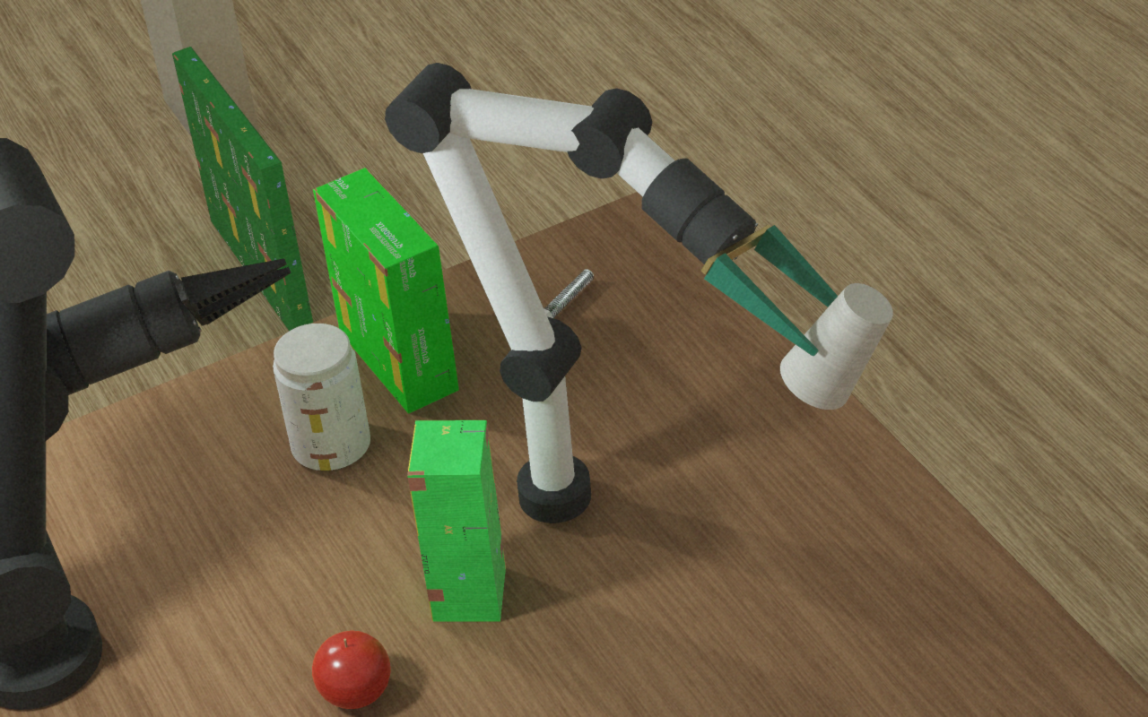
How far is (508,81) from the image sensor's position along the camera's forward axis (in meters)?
4.211

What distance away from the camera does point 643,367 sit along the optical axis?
239.3 cm

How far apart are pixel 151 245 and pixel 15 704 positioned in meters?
1.917

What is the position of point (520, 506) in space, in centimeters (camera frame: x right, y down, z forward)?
(-5.6, 15.5, 224.9)

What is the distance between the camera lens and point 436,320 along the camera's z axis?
230.3 cm

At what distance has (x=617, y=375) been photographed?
7.830 feet

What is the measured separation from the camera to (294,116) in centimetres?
417.1

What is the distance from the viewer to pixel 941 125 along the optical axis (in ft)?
13.171

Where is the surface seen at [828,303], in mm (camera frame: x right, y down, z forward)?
(229, -50, 1935)

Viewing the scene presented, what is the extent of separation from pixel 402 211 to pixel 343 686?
53.6 centimetres

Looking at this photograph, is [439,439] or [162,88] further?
[162,88]

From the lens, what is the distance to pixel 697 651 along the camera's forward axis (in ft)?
6.862

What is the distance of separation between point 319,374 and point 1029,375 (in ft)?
5.382

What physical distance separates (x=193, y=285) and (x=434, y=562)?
367 mm

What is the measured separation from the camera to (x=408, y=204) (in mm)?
3946

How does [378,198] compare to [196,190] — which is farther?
[196,190]
